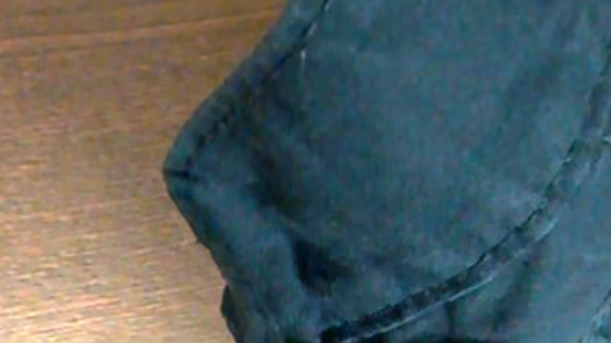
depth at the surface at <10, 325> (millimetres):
185
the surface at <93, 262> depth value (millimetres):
183
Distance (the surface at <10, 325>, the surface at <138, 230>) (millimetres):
51
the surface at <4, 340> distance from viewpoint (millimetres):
186
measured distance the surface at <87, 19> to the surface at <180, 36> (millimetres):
26
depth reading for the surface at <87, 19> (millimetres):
170
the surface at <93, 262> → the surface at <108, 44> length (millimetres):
65
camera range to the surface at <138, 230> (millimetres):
182
